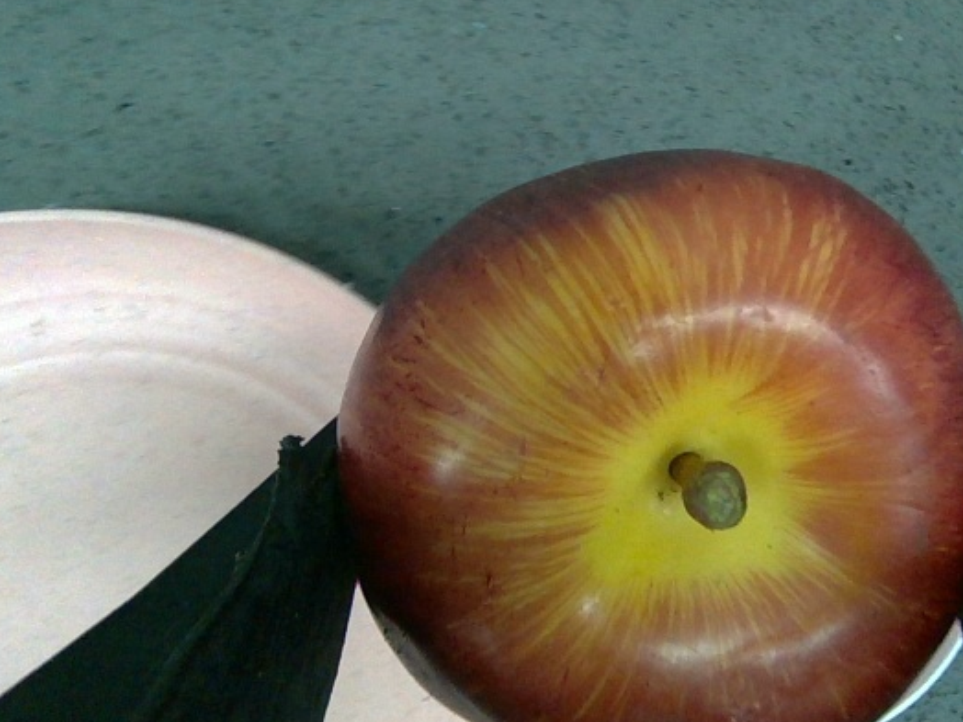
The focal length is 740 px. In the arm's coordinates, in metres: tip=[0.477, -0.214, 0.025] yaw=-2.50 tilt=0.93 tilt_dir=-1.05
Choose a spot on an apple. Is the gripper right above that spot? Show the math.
Apple: at (662, 432)
Where the gripper would land: (648, 438)
Error right in the image: about -0.008 m
Error up in the image: about -0.007 m
Image right, in the arm's axes = (cos(yaw), sin(yaw)) = (cos(-2.50), sin(-2.50)) = (-0.801, -0.598)
Image up, in the arm's axes = (-sin(yaw), cos(yaw)) = (0.598, -0.801)
Move = error right * image right + error up * image up = -0.008 * (-0.801, -0.598) + (-0.007) * (0.598, -0.801) = (0.002, 0.010) m
Target = tip + move = (0.477, -0.214) + (0.002, 0.010) = (0.479, -0.204) m
Length of the move = sqrt(0.002^2 + 0.010^2) = 0.010 m
Lined up (within 0.02 m)? 0.010 < 0.02, so yes
